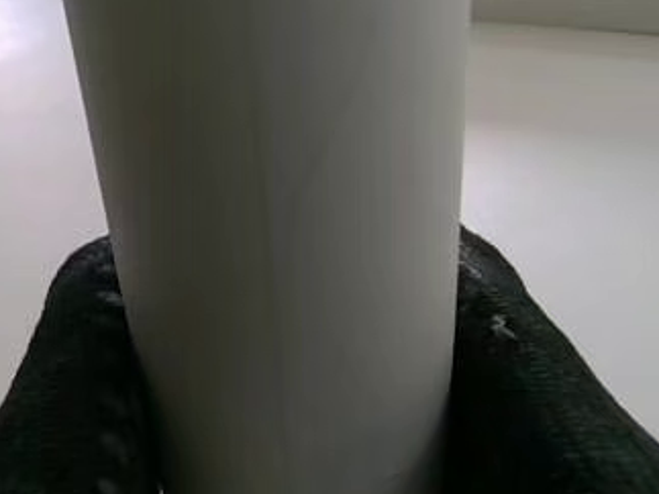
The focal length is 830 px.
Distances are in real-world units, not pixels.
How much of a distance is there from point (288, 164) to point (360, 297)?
12mm

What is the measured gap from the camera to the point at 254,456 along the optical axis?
0.069 m

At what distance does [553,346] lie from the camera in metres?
0.072

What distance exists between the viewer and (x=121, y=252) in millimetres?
66

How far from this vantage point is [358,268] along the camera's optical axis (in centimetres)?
6.2

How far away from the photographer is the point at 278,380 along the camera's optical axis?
6.5 centimetres

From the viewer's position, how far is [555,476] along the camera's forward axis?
0.063 metres

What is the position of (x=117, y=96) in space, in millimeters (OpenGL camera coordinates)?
(-16, 11, -59)

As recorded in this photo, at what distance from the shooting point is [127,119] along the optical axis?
5.9 centimetres

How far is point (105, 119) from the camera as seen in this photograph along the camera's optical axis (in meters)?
0.061

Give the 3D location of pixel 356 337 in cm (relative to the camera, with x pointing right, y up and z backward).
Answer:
(0.2, -0.7, -6.4)

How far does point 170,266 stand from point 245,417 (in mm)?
14

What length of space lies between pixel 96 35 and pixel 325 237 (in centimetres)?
2.2

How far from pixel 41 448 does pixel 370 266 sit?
0.092 ft

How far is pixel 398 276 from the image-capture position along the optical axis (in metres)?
0.064

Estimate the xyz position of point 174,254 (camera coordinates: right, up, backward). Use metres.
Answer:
(-0.012, 0.000, -0.062)
